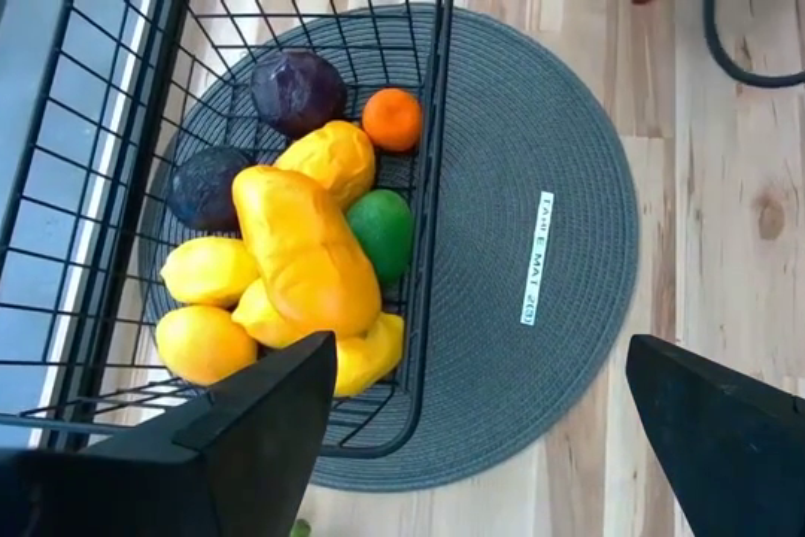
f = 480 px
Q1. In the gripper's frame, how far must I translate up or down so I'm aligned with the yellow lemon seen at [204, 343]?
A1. 9.4 cm down

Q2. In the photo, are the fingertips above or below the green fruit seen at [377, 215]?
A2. below

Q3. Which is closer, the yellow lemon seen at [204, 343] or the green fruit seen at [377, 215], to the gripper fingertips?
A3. green fruit

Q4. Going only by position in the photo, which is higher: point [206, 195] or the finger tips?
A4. point [206, 195]

